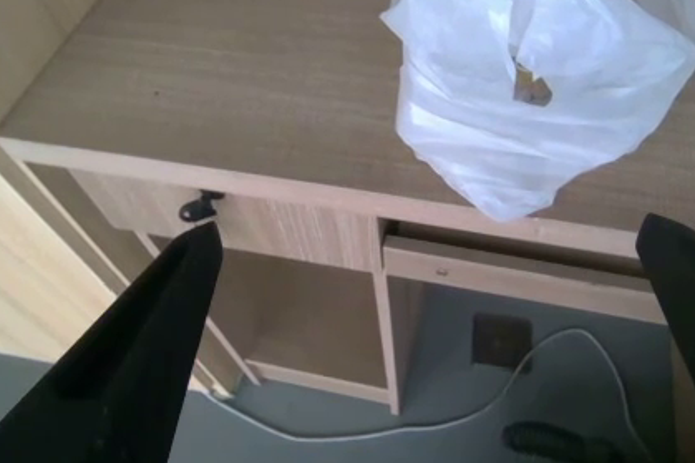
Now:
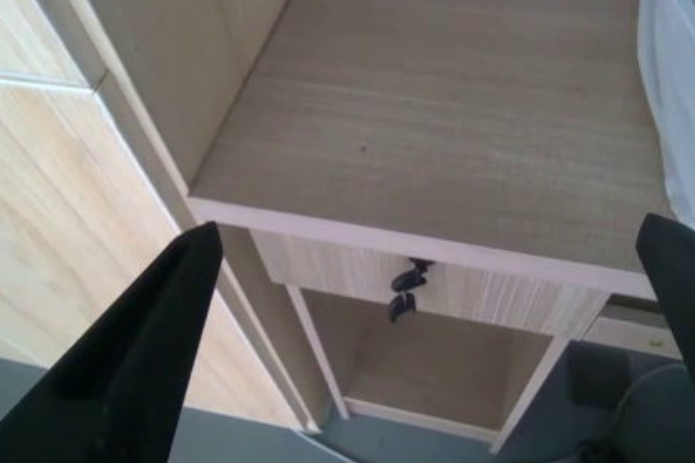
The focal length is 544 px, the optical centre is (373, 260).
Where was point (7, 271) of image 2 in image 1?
out of view
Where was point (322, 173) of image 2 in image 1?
[112, 113]
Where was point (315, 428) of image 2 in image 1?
[225, 393]
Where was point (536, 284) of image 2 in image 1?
[315, 214]
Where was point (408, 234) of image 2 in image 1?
[175, 163]
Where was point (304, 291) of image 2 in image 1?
[152, 237]
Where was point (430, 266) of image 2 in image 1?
[221, 198]
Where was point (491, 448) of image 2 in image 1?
[391, 410]
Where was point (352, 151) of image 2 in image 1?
[143, 95]
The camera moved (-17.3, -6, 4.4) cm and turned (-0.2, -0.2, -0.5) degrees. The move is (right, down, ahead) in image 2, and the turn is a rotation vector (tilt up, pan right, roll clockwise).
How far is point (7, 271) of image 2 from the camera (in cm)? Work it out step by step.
Match in image 1: out of view, so can't triangulate
Depth ≈ 56.3 cm
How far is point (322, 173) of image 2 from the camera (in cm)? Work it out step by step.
Match in image 1: (112, 113)
Lens distortion: small
Without the rotation = (112, 113) rotated by (0.2, 0.2, 0.5) degrees = (115, 109)
Parallax in x = 115 - 322 = -207 px
Pixels from centre = 115 - 373 = -258 px
Depth = (focal length * move right - pixels from centre * move ahead) / parallax = (544 * (-17.3) - (-258) * 4.4) / (-207) = (-9411.2 - (-1135.2)) / (-207) = -8276 / (-207) = 40.0 cm
